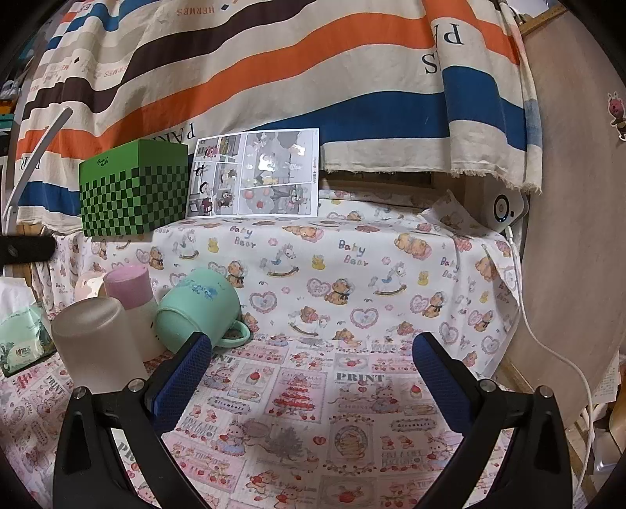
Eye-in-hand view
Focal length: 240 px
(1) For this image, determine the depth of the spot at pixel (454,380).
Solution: 2.6 inches
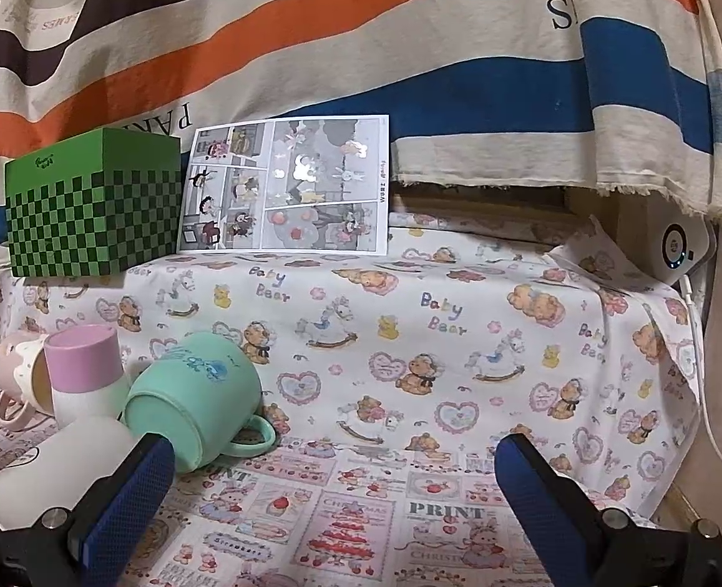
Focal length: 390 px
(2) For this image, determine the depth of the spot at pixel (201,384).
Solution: 9.7 inches
